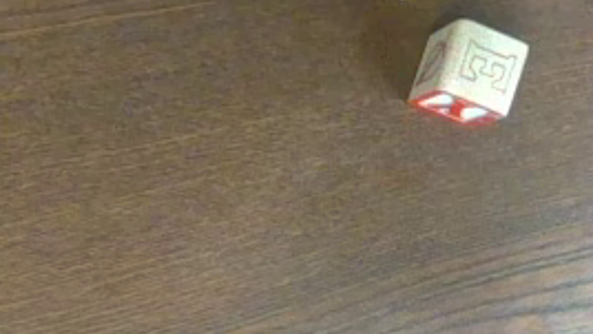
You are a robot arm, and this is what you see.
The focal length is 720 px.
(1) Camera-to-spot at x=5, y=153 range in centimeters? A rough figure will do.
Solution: approximately 27 cm
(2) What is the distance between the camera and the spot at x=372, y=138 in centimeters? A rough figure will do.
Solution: approximately 32 cm
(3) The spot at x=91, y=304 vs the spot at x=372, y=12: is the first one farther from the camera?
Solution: no
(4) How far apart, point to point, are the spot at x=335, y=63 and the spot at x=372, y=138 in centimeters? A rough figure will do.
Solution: approximately 4 cm
